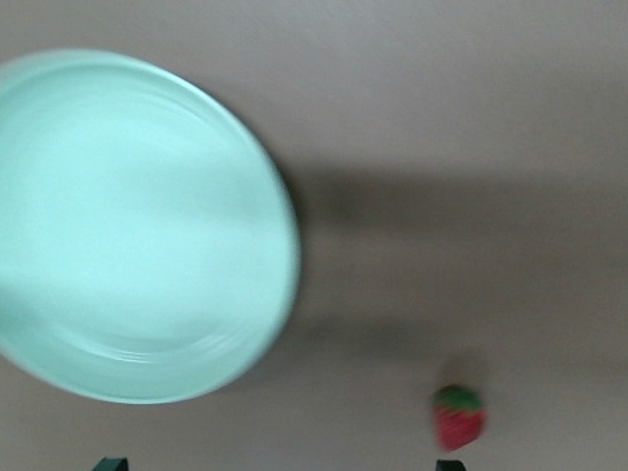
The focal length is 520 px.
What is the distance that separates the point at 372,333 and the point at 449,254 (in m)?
0.067

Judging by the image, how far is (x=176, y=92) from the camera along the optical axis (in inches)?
10.79

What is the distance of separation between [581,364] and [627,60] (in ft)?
0.584

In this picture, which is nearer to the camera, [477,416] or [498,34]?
[498,34]

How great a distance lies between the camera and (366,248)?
30.6 centimetres

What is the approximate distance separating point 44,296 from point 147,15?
0.573 feet

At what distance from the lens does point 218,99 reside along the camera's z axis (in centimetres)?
28.8

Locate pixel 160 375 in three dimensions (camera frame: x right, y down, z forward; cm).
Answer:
(-9.6, 8.8, 31.9)

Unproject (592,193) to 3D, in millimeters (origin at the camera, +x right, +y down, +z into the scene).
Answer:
(156, -23, 291)

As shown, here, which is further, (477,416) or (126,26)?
(477,416)

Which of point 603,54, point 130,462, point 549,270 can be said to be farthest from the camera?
point 130,462

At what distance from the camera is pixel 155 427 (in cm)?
34.7

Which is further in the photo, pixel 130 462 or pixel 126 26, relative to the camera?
pixel 130 462

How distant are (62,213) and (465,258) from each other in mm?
237

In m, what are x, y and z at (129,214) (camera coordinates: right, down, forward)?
(-0.107, -0.012, 0.302)

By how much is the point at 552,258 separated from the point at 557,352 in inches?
2.48

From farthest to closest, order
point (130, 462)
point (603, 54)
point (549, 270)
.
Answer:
point (130, 462)
point (549, 270)
point (603, 54)

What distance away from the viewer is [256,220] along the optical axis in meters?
0.295

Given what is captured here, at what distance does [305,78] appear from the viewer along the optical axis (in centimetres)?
28.3

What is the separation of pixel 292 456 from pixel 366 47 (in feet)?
0.866

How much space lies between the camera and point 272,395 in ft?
1.101

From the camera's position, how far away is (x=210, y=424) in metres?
0.344

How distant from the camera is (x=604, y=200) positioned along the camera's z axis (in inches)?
11.48
